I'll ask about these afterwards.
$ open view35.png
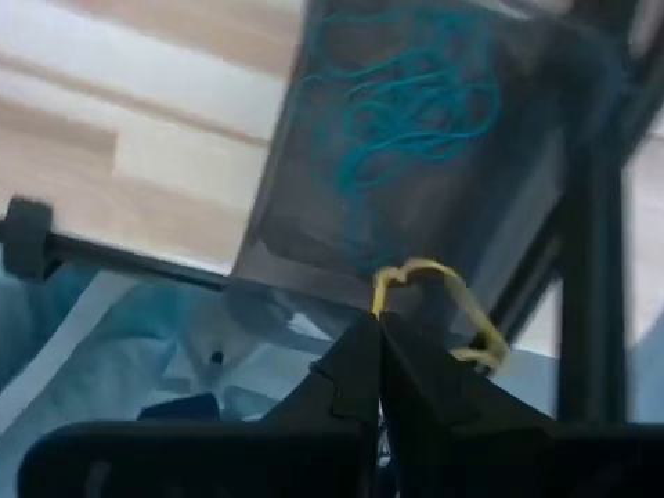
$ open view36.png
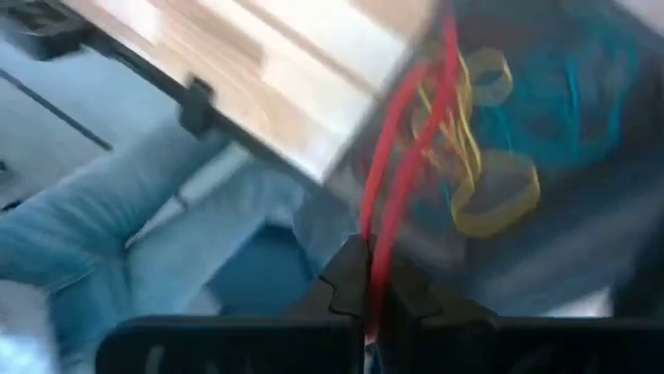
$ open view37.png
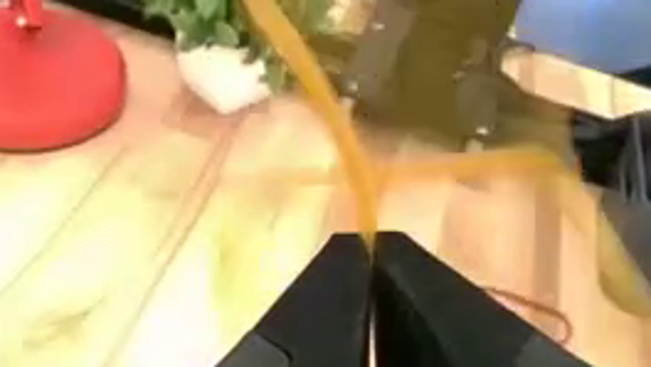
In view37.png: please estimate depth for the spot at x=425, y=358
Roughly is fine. That's 78 mm.
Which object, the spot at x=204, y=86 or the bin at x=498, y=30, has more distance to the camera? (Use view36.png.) Probably the spot at x=204, y=86.
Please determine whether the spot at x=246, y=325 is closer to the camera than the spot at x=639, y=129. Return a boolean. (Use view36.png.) True
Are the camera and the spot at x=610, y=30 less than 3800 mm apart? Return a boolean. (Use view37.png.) True
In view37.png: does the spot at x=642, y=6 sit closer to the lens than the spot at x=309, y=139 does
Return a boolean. False
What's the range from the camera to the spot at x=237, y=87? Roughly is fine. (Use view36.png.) 287 mm.
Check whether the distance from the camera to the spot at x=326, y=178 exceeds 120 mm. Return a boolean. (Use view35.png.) True
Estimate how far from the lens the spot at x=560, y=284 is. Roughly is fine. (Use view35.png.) 195 mm, roughly.
